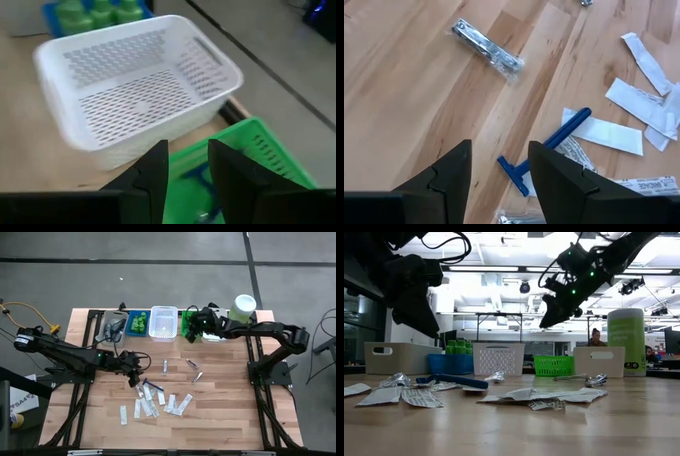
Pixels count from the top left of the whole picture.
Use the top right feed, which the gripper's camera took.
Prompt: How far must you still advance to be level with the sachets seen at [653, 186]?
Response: 7.7 cm

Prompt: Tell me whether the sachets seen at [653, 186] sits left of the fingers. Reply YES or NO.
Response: NO

